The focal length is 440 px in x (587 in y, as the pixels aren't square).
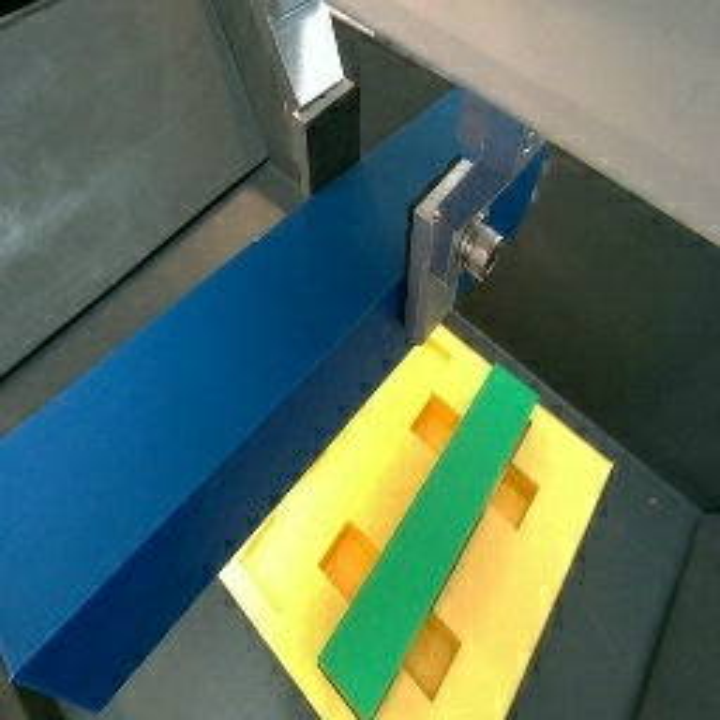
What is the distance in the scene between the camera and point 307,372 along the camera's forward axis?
0.113 meters

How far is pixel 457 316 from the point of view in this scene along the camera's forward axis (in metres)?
0.452

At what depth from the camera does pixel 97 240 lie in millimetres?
456

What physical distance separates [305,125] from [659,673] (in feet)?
1.164

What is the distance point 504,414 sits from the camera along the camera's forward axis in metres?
0.311

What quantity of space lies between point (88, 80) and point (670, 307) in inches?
22.07

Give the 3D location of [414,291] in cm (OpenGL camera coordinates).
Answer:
(1.9, 1.5, -13.1)

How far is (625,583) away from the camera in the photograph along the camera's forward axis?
0.338 m

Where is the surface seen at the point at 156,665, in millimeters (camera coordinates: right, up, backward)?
(-141, -165, -313)

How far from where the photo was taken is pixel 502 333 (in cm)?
42.8

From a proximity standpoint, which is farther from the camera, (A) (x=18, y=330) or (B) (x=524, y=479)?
(A) (x=18, y=330)

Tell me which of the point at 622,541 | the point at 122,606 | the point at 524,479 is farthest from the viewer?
the point at 622,541

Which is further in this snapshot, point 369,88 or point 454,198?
point 369,88

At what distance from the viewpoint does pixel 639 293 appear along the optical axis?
330mm

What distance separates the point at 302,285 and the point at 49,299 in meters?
0.420

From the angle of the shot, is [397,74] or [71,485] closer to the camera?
[71,485]

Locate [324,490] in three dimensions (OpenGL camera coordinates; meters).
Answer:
(-0.020, -0.072, -0.319)

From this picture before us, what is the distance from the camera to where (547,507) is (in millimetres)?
309

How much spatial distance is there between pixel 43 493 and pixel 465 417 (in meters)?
0.262

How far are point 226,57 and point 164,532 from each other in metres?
0.539

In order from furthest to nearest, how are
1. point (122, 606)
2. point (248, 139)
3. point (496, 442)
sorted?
point (248, 139) > point (496, 442) > point (122, 606)

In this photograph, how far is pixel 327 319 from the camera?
12.2 centimetres

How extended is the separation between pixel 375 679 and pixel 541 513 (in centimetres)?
14.7
